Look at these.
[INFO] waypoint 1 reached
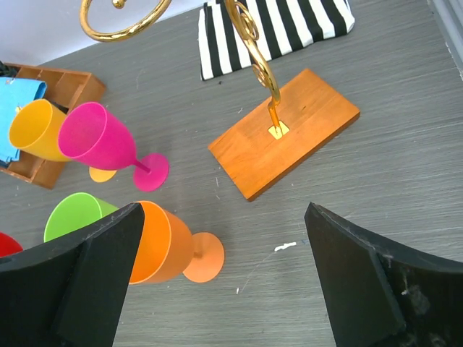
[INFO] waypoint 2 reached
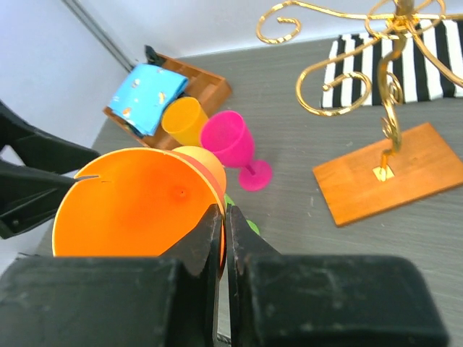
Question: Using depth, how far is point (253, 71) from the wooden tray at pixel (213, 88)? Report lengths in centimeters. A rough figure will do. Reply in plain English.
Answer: The distance of point (253, 71) from the wooden tray at pixel (213, 88) is about 12 cm.

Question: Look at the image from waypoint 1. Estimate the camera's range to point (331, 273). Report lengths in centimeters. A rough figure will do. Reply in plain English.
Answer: By my estimate, point (331, 273) is 12 cm from the camera.

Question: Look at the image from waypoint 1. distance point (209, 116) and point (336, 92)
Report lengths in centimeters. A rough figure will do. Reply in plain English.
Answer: Between point (209, 116) and point (336, 92), the distance is 22 cm.

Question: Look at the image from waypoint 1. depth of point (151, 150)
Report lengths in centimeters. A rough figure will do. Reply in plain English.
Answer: The z-distance from the camera to point (151, 150) is 54 cm.

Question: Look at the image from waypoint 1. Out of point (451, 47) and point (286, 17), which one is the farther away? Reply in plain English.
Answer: Out of point (451, 47) and point (286, 17), the one further from the camera is point (286, 17).

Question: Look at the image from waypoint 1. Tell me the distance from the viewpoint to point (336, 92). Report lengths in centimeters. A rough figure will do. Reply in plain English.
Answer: In camera coordinates, point (336, 92) has a depth of 43 cm.

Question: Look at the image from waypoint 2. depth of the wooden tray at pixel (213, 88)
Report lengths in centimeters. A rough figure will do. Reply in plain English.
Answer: The distance between the lens and the wooden tray at pixel (213, 88) is 78 cm.

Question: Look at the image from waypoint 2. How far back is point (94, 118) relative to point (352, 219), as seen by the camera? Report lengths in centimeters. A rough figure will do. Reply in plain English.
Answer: The difference in camera distance, point (94, 118) minus point (352, 219), is 51 cm.

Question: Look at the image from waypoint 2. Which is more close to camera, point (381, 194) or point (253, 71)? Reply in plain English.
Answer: Of point (381, 194) and point (253, 71), the shallower in depth is point (381, 194).

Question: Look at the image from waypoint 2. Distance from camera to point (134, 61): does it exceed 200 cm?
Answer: nope

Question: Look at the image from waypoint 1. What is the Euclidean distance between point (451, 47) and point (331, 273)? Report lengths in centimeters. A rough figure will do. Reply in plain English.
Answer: Point (331, 273) lies at a distance from point (451, 47) of about 48 cm.

